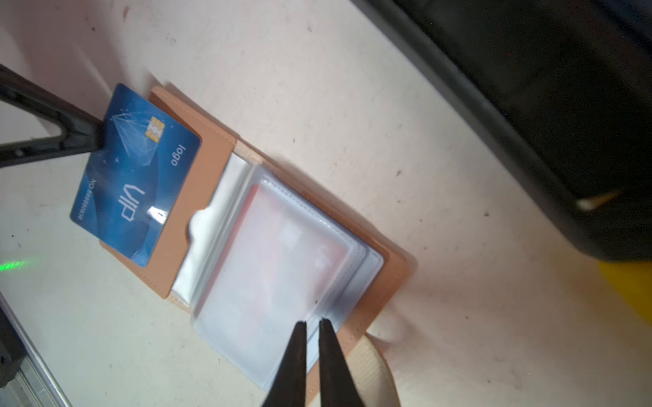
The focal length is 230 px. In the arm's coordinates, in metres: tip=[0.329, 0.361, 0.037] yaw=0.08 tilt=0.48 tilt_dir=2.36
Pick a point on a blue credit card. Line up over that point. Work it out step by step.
Blue credit card: pixel (134, 174)
Going straight down, the gripper lands at: (320, 313)
Offset right in the picture ≈ -0.105 m
Offset up in the picture ≈ 0.062 m
Picture right, in the arm's axes = (cos(yaw), sin(yaw)) = (cos(0.08), sin(0.08)) = (0.997, 0.080)
Picture up, in the arm's axes = (-sin(yaw), cos(yaw)) = (-0.080, 0.997)
Move = offset right × picture right + offset up × picture up = -0.105 × (0.997, 0.080) + 0.062 × (-0.080, 0.997) = (-0.110, 0.053) m
Goal = tip + move = (0.329, 0.361) + (-0.110, 0.053) = (0.219, 0.414) m
Distance to move = √((-0.110)² + 0.053²) = 0.122 m
Lined up already (within 0.02 m)? 0.122 ≥ 0.02, so no
